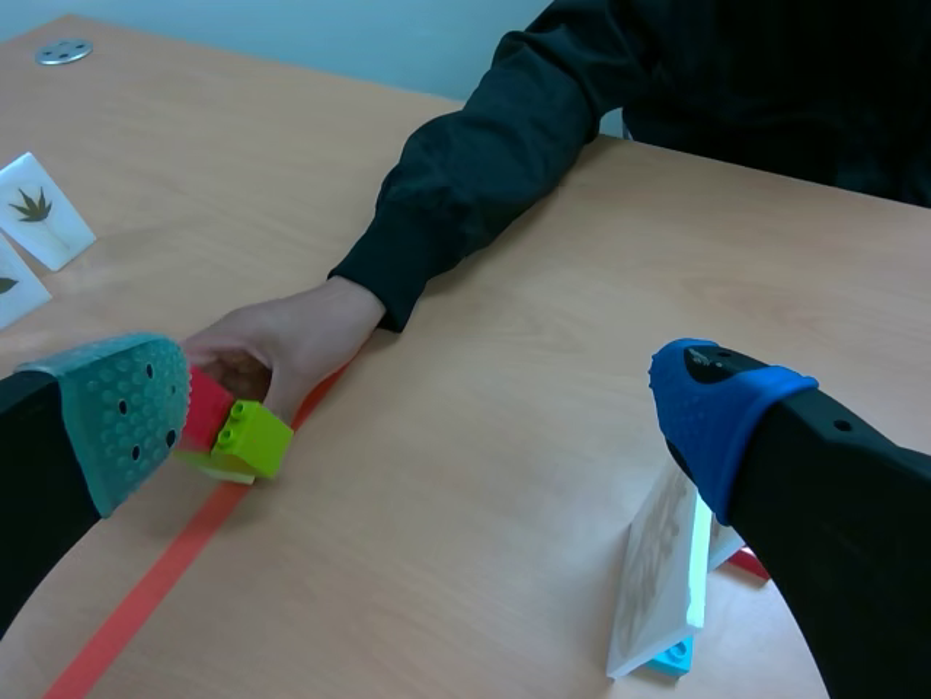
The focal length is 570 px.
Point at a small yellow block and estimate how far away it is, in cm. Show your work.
Pixel: (253, 440)
Endpoints: (238, 472), (268, 410)
Span in pixels = sqrt((268 - 238)^2 + (472 - 410)^2) = 69 px
Physical span ≈ 4.2 cm
Depth = focal length * physical span / span in pixels = 570 * 4.2 / 69 = 34.7 cm
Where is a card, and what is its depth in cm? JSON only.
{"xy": [40, 219], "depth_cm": 48.1}
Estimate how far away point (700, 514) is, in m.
0.207
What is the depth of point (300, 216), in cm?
55.1
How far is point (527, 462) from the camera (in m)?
0.388
